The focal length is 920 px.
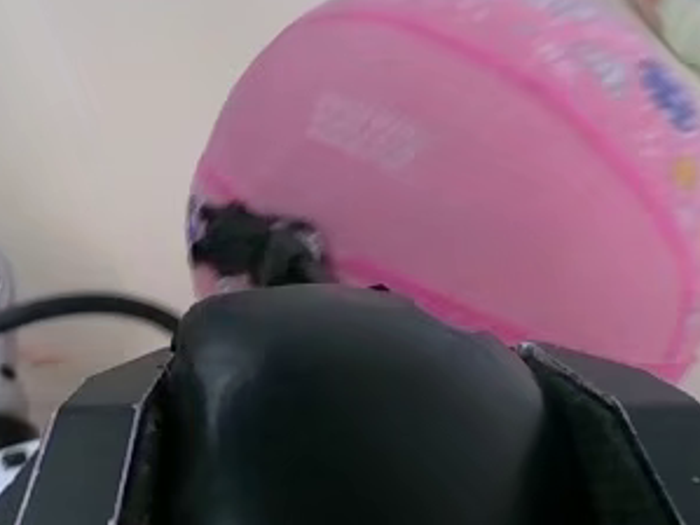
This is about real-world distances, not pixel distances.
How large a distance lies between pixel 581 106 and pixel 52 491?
0.723 feet

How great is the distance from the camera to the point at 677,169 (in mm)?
270

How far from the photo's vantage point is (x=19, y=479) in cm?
6.6

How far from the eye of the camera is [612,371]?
83mm

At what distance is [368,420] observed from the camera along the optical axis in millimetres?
72

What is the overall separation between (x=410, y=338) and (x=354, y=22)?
21.4cm

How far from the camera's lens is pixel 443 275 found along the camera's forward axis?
25.2 centimetres

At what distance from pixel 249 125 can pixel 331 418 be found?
0.225 metres

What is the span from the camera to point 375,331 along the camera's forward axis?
8.1 centimetres

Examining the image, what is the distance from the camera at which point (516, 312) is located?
0.254m

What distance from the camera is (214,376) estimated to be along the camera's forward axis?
7.6 centimetres

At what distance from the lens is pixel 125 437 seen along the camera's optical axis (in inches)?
2.75

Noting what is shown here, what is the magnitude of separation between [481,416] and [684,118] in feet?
0.750

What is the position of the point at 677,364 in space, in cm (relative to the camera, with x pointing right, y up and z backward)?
(10.0, -3.2, -28.9)

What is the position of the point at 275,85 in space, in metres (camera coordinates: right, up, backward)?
(-0.024, 0.055, -0.288)

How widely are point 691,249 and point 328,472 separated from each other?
0.743ft

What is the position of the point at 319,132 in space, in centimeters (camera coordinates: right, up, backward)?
(-0.9, 3.7, -26.4)
